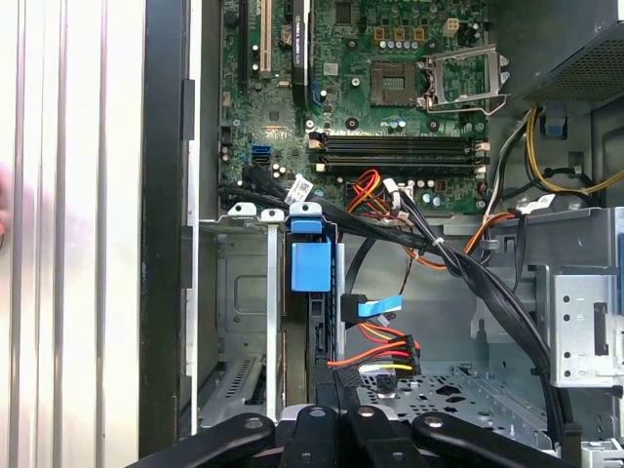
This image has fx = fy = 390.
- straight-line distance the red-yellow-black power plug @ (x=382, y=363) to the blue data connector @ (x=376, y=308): 5 centimeters
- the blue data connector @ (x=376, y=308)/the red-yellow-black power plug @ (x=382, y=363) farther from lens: The red-yellow-black power plug
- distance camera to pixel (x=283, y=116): 35 centimeters
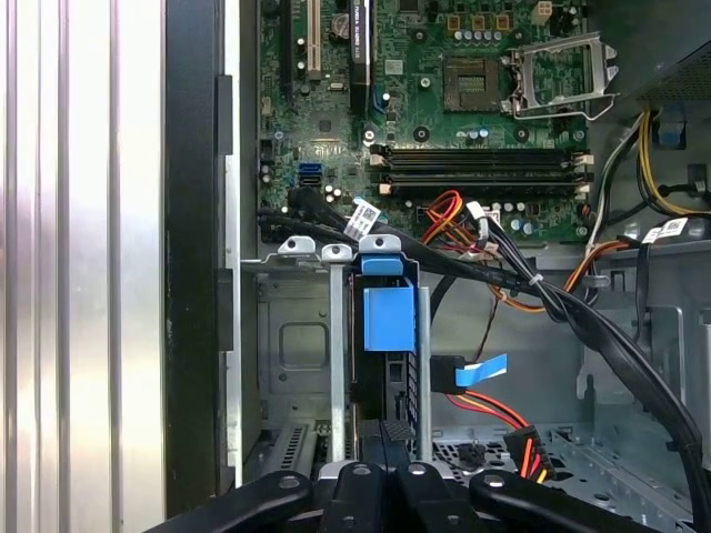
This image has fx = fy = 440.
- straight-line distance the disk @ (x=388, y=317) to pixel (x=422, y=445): 6 centimeters
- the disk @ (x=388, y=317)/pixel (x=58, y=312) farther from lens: Pixel (x=58, y=312)
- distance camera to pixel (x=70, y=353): 34 centimeters
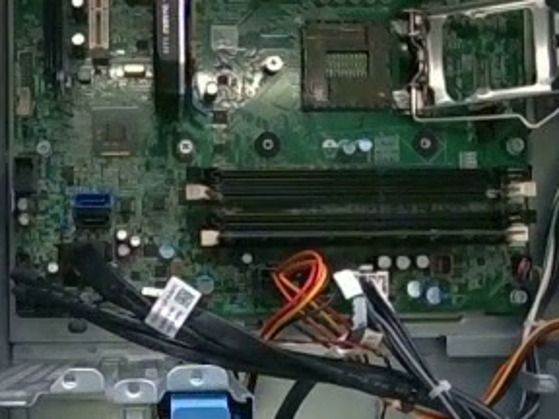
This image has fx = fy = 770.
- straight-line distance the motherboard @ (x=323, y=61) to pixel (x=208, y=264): 11 centimeters
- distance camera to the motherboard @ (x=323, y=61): 38 centimeters
